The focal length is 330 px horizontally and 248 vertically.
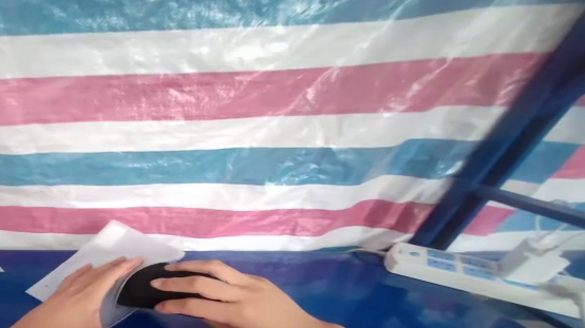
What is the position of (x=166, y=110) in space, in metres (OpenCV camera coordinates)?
(-0.162, -0.111, 0.504)

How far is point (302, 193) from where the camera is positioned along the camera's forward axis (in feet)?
2.054

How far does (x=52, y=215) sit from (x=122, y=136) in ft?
0.747

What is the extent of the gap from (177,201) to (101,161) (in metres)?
0.161

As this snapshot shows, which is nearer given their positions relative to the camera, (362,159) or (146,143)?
(146,143)

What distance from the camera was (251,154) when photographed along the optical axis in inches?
23.49

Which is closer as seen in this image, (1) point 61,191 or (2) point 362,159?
(1) point 61,191

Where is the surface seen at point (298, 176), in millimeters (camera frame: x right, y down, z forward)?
(12, 22, 614)

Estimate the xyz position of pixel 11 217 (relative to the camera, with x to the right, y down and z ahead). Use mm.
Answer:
(-460, 92, 468)

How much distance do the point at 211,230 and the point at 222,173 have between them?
132 millimetres

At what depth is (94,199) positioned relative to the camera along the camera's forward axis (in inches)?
20.35

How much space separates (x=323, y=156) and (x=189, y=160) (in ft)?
0.620

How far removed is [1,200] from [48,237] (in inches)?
5.11

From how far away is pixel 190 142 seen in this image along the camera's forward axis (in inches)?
21.00

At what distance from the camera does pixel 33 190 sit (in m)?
0.465

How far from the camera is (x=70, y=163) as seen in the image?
0.466 meters

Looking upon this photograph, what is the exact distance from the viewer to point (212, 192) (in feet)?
1.938

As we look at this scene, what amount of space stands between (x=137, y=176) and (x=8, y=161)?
21.2 cm

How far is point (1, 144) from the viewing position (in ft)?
1.351

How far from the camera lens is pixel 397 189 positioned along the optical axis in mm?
726
